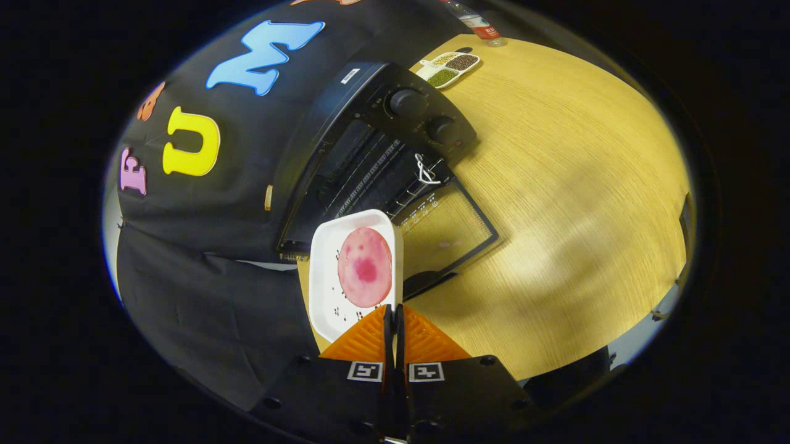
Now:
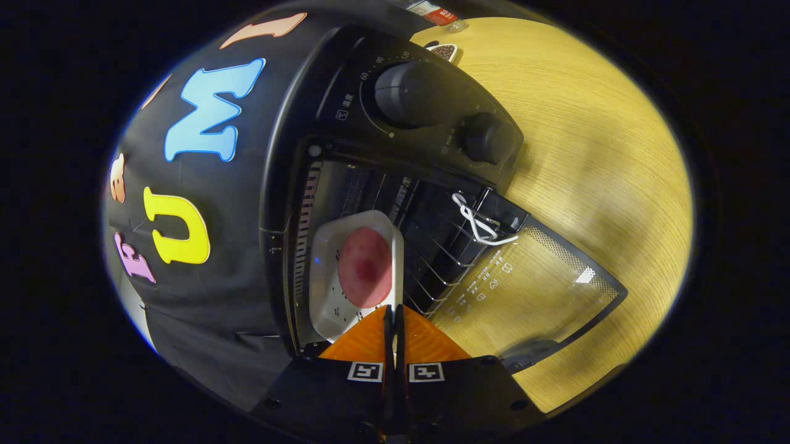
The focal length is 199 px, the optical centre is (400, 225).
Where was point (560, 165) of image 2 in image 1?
[494, 159]
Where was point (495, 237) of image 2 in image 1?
[430, 186]
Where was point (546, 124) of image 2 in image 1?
[501, 132]
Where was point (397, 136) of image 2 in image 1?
[394, 119]
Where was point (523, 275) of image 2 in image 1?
[445, 219]
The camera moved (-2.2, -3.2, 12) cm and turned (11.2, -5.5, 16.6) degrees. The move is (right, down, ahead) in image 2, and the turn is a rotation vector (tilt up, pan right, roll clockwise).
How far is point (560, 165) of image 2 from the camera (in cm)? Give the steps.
In image 1: (494, 159)
Lens distortion: too large to triangulate
Estimated depth ≈ 12.9 cm
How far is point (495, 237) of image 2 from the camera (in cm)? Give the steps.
In image 1: (430, 186)
Lens distortion: too large to triangulate
Estimated depth ≈ 14.5 cm
